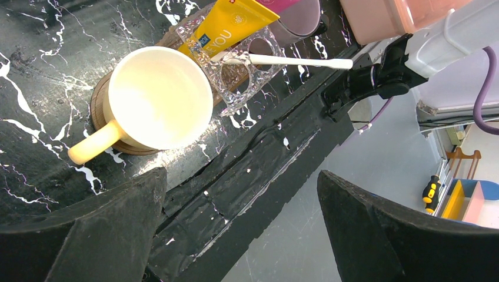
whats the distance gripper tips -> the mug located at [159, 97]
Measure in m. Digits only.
0.104
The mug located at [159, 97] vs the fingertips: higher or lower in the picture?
higher
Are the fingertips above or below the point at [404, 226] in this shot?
above
